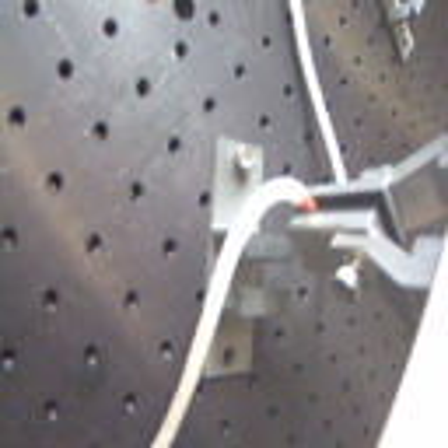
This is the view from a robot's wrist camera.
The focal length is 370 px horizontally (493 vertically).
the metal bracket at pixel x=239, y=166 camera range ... 0.169 m
